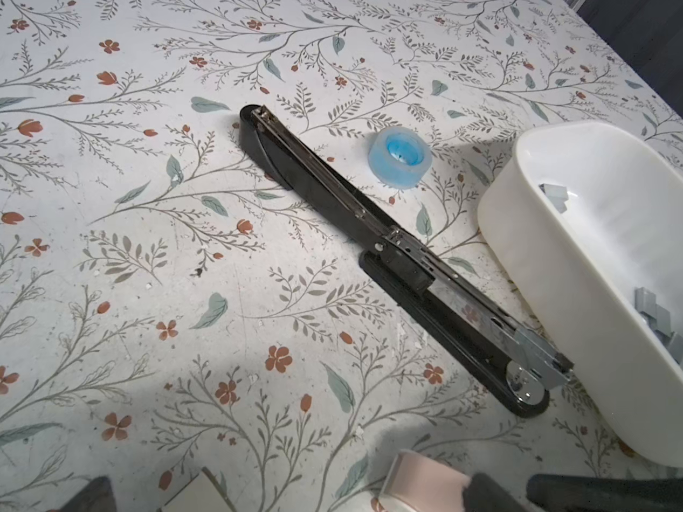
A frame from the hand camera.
<question>Would the white tub located at <631, 213> be right of centre in a horizontally flipped copy of this image?
A) yes
B) no</question>
<answer>B)</answer>
<question>Suppose a robot must pull the white tub located at <631, 213>, not push it, so it ends up further off-centre in the image. Which side of the white tub located at <631, 213> should the gripper hold, right or left?
A) left
B) right</question>
<answer>B)</answer>
